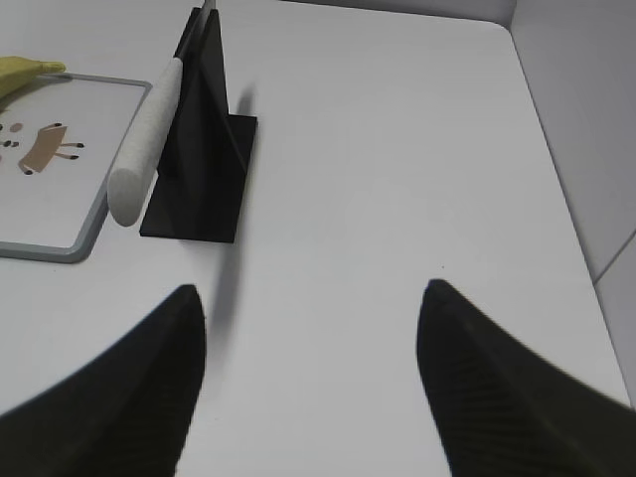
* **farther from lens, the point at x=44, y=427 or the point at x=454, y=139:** the point at x=454, y=139
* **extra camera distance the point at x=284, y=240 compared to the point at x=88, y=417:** 0.345 m
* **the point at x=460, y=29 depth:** 0.627 m
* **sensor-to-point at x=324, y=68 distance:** 0.558 m
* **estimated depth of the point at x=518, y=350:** 0.087 m
